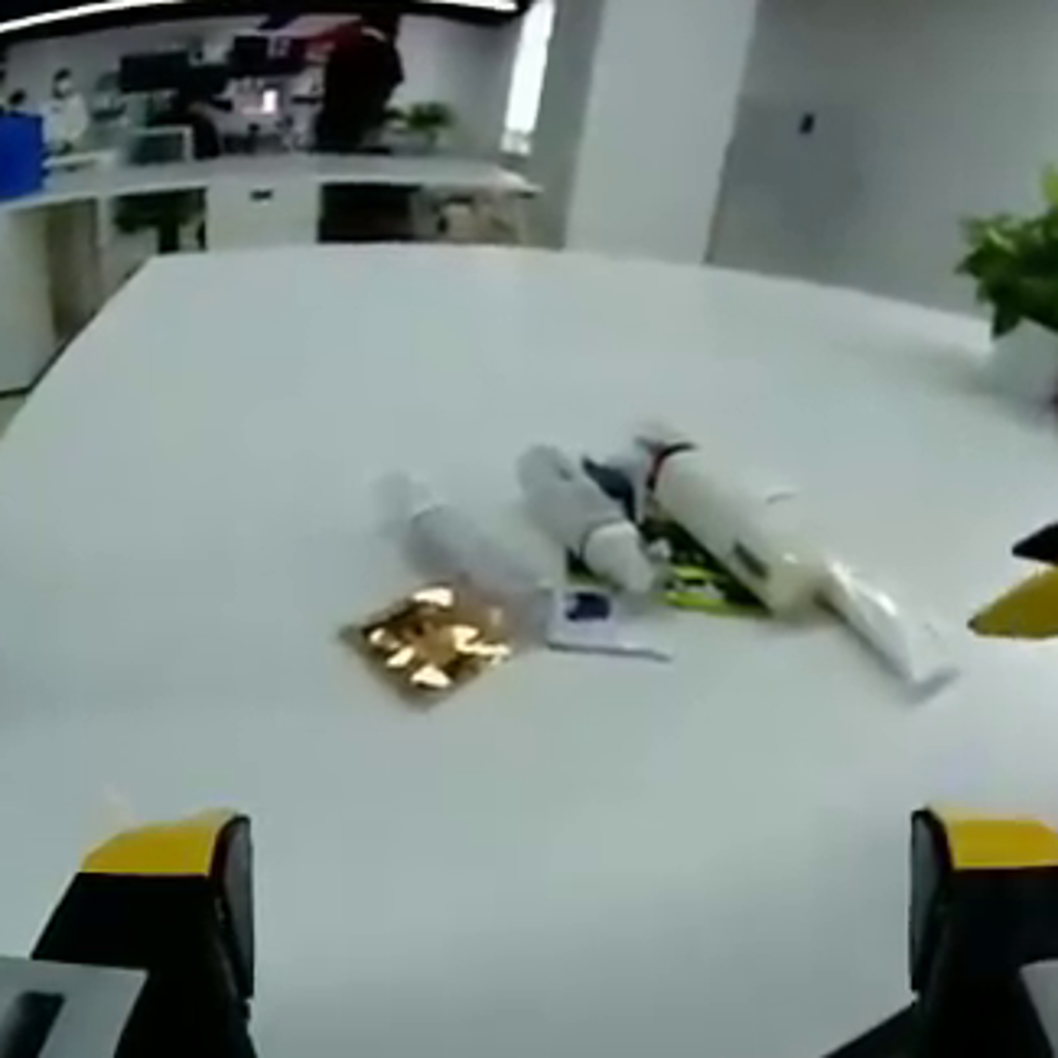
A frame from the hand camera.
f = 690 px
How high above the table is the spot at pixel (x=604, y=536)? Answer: 29 mm
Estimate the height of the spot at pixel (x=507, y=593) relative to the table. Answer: 20 mm
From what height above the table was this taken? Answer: 229 mm
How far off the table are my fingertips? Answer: 120 mm
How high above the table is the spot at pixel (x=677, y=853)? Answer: 0 mm
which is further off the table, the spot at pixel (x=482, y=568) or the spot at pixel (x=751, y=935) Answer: the spot at pixel (x=482, y=568)
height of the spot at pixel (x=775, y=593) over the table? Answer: 18 mm
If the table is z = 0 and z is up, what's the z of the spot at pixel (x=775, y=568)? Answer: 29 mm
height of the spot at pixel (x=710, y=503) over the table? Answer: 35 mm
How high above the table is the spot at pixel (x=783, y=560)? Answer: 34 mm
